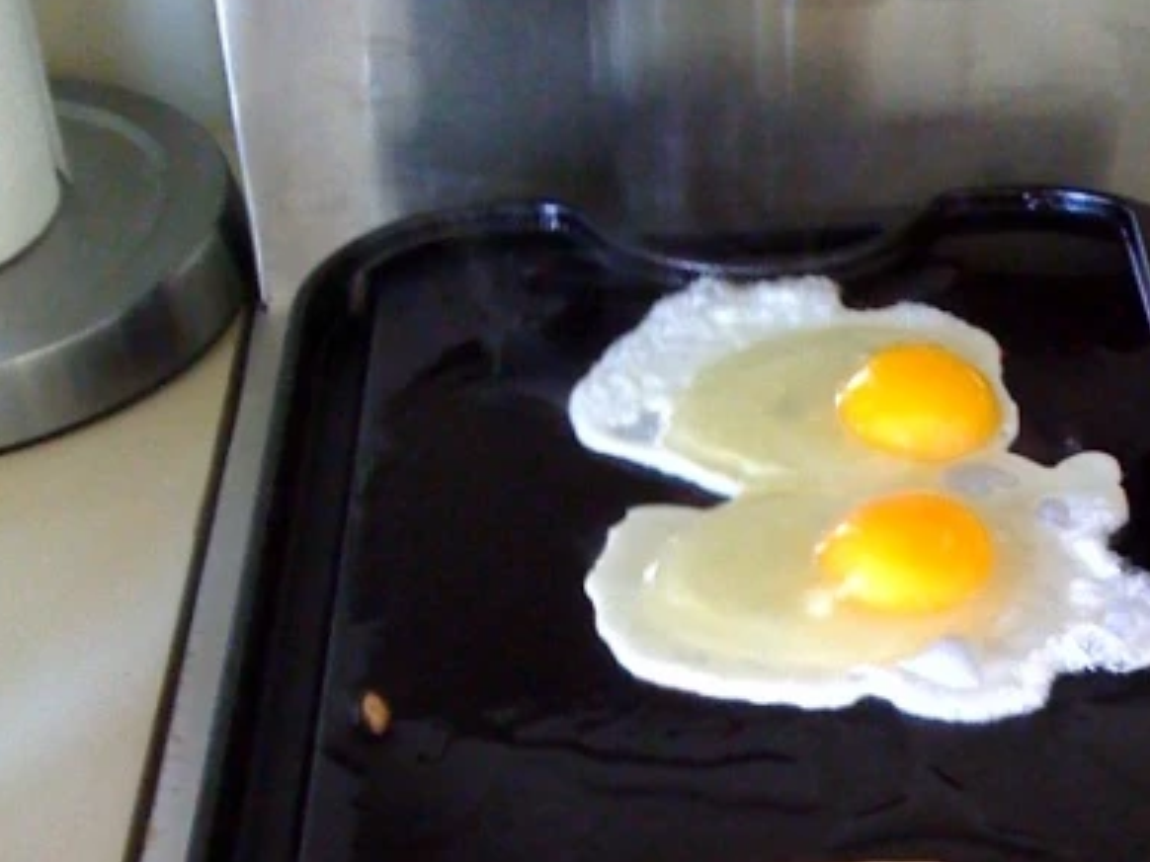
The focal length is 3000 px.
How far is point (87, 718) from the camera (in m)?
0.671
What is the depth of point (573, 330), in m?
0.761
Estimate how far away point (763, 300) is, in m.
0.766
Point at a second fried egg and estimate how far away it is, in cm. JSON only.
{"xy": [884, 587], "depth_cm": 68.6}
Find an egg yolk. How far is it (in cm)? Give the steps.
Position in the image: (908, 555)
Edge pixels: (816, 561), (994, 549)
Span in the image = sqrt((994 - 816)^2 + (561 - 549)^2) = 178 px
Real span ≈ 4.1 cm
Depth = focal length * real span / span in the image = 3000 * 4.1 / 178 = 69.1 cm
